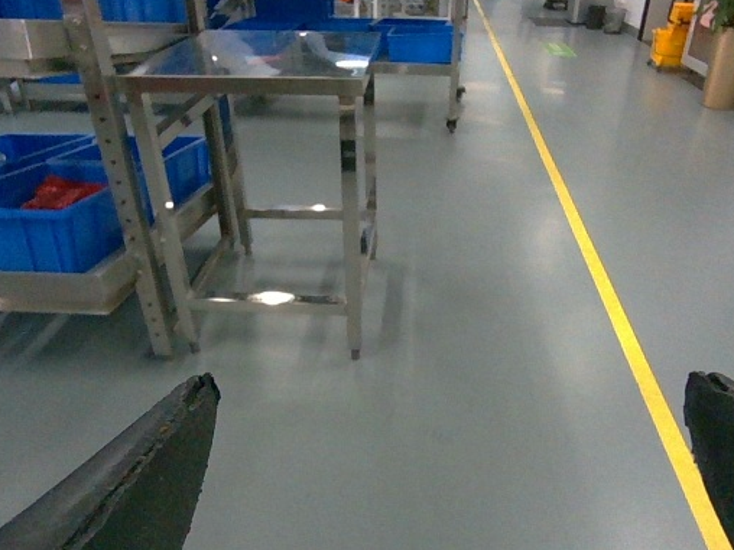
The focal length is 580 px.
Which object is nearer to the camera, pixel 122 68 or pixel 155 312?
pixel 122 68

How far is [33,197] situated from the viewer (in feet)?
5.574

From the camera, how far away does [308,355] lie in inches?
66.14

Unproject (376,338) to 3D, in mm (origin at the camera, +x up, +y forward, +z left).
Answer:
(-191, 1750, -29)

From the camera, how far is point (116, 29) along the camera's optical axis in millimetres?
1403

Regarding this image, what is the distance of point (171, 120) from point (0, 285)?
55.6 cm

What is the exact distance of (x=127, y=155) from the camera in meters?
1.357

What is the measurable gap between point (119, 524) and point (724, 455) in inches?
3.45

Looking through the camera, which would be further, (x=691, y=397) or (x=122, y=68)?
(x=122, y=68)

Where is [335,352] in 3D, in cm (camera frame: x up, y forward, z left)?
(-22.6, 169.1, 8.9)

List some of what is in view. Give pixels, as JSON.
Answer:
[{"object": "desk", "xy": [249, 61]}]

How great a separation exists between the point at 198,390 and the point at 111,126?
1.358 meters

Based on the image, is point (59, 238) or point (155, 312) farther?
point (155, 312)

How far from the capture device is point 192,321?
164.4cm

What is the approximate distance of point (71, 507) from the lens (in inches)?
2.79

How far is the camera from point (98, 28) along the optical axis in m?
1.213

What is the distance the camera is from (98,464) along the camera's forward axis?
78mm

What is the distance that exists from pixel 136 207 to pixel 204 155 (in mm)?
782
